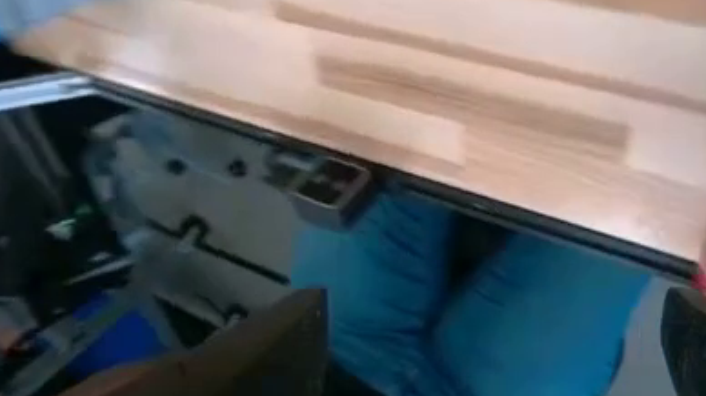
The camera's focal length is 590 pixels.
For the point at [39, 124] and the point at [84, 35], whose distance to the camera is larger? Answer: Of the two, the point at [39, 124] and the point at [84, 35], the farther is the point at [39, 124].
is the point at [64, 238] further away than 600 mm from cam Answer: Yes
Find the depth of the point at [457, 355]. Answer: From where the picture was taken, the point at [457, 355] is about 671 mm away.
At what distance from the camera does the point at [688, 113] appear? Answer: In camera coordinates, the point at [688, 113] has a depth of 274 mm.
